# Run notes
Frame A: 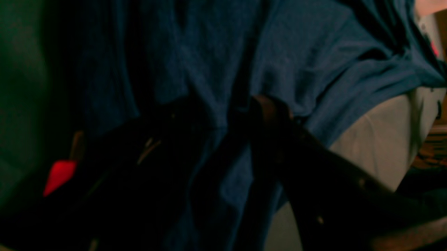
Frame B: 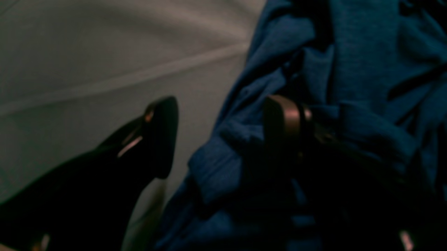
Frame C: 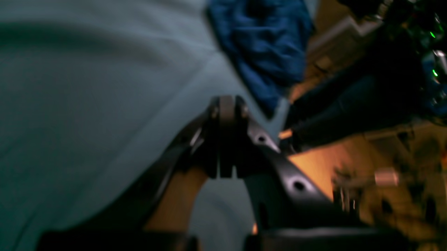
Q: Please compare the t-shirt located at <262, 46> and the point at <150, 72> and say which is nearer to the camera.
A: point at <150, 72>
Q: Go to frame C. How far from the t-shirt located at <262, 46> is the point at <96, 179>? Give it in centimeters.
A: 29.2
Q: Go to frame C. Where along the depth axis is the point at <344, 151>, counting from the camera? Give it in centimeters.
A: 229.3
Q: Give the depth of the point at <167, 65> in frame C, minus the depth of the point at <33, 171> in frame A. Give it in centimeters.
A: 14.8
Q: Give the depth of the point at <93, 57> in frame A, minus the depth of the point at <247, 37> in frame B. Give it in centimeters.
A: -7.7
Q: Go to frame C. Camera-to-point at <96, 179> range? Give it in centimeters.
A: 15.5
